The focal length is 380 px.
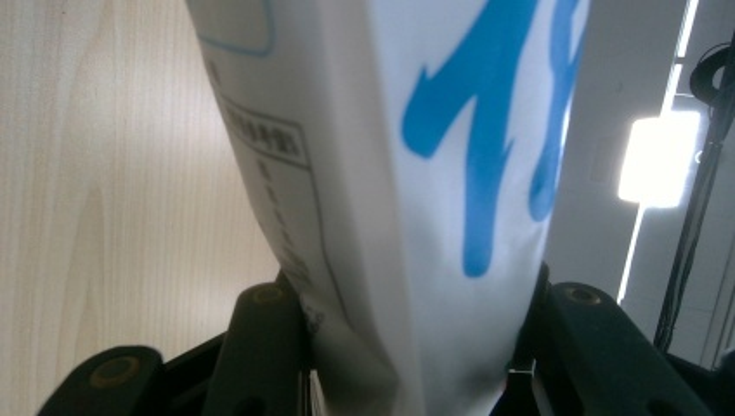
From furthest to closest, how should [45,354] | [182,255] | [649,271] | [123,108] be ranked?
1. [649,271]
2. [182,255]
3. [123,108]
4. [45,354]

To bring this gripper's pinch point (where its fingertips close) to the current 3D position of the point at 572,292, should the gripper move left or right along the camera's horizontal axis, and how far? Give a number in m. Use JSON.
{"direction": "right", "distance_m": 0.032}

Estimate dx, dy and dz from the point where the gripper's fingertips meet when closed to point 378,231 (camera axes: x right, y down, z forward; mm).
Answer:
(-7, -3, -59)

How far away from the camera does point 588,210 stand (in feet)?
4.509

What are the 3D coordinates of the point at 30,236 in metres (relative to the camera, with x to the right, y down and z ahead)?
(-0.129, 0.011, 0.144)

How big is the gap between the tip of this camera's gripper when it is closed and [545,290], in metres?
0.047

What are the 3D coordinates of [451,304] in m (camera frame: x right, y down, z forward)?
(0.014, 0.016, 0.062)

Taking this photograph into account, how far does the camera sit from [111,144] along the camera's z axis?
17.8 cm

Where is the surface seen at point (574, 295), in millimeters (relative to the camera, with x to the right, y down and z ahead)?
(41, 17, 74)

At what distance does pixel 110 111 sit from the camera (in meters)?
0.174

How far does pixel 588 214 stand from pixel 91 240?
1527 millimetres

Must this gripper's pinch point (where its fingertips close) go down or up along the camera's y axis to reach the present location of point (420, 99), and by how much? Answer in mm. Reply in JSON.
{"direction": "up", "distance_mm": 20}

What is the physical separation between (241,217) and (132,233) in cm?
15.0

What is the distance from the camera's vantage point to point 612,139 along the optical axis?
52.12 inches

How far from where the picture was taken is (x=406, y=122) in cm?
4.7

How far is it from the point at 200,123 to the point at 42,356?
0.513 feet

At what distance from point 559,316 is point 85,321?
0.204 metres

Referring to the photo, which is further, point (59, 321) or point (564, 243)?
point (564, 243)

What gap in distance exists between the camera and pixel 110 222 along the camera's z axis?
0.184m

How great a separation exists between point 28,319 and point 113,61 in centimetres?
11.6

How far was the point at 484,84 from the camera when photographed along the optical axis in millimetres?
49

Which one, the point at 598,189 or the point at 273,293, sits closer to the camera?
the point at 273,293

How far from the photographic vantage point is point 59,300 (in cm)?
16.1

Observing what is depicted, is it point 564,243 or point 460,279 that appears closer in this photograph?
point 460,279

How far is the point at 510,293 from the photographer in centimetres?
6.7

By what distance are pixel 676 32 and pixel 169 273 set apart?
1.647m

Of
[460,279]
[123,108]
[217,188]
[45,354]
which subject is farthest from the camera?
[217,188]
